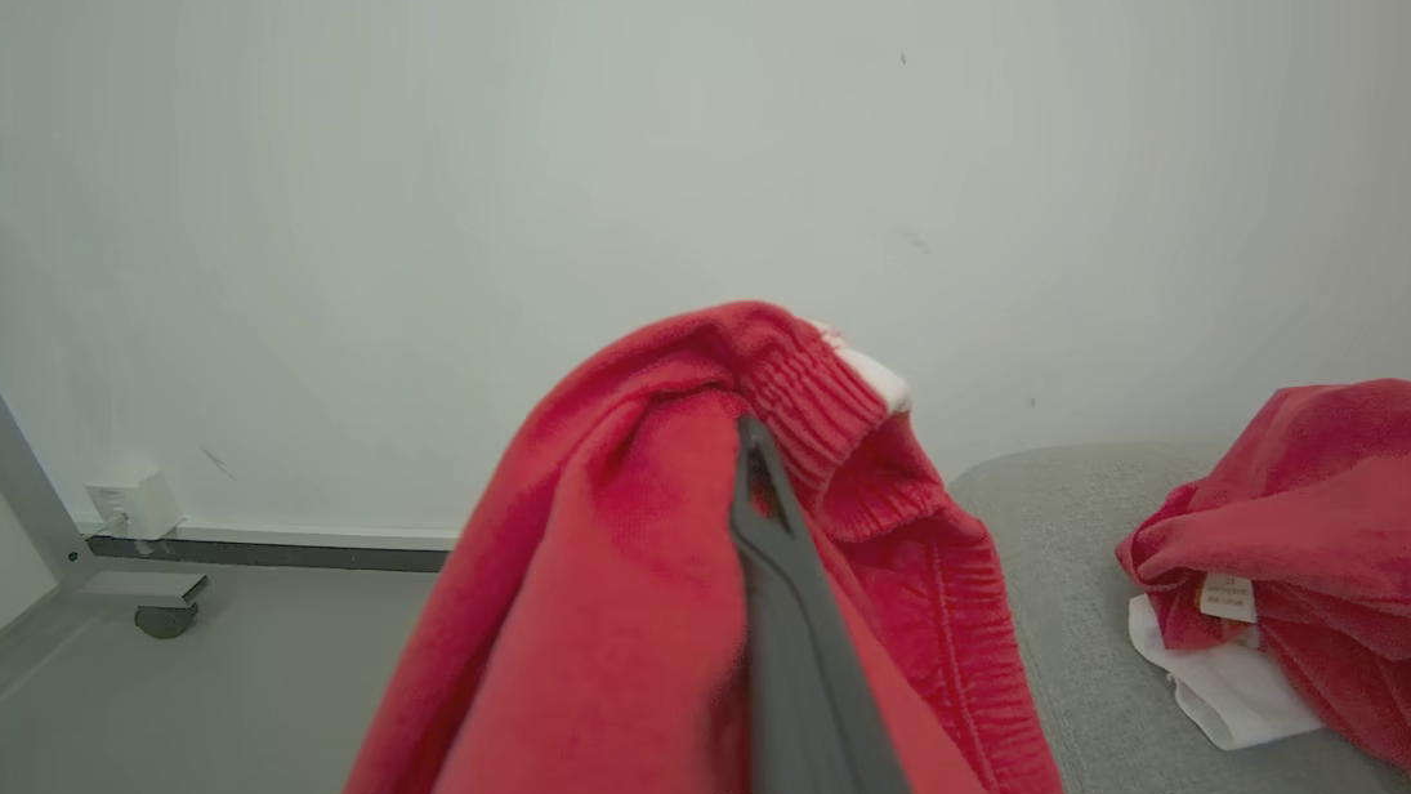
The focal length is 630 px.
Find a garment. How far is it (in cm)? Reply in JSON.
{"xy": [1370, 505], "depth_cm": 18.9}
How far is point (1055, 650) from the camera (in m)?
0.301
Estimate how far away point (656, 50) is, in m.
0.549
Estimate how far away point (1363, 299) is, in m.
0.566
